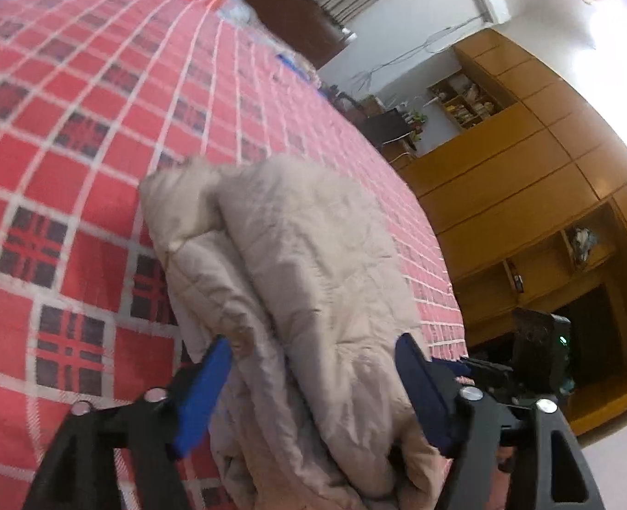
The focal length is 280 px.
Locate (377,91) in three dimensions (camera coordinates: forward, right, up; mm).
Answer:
(2883, 751, 1929)

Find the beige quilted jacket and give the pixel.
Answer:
(312,281)

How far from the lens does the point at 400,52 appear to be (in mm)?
2436

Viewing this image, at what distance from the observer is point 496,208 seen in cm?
172.7

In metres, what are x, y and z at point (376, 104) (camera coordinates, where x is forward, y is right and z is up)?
(2.772, 0.696, 1.670)

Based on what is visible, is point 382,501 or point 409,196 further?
point 409,196

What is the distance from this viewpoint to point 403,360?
9.8 centimetres

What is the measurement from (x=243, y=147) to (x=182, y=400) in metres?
0.28

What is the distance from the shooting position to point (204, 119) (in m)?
0.26

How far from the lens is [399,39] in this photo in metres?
2.28

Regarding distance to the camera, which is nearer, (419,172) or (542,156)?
(542,156)

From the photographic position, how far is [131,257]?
0.14m

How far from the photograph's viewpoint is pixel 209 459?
0.12m

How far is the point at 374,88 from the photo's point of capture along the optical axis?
9.300ft

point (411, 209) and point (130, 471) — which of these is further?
point (411, 209)

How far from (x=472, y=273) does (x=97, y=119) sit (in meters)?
2.08

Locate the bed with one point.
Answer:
[59,143]

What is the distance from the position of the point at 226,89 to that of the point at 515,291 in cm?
212.4

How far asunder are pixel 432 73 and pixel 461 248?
2.33 metres
